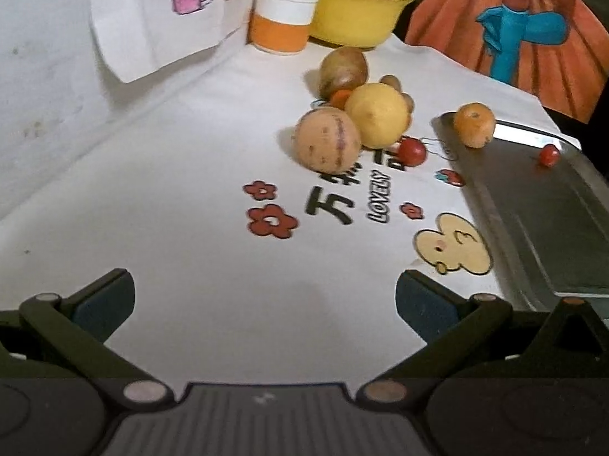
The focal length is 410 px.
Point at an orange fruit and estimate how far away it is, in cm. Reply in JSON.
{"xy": [474, 123], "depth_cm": 37.0}
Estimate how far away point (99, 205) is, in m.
0.228
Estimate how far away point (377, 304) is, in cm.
20.4
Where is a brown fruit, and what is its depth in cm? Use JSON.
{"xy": [345, 70], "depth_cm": 40.7}
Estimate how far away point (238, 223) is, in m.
0.240
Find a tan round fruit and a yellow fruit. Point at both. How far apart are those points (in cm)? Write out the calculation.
Tan round fruit: at (328, 140), depth ~ 28.2 cm
Yellow fruit: at (376, 115), depth ~ 31.5 cm
Gap across the image ~ 5.0 cm
Depth gap = 31.5 - 28.2 = 3.3 cm
Distance = sqrt(gap across the image**2 + depth gap**2) = sqrt(5.0**2 + 3.3**2) = 6.0 cm
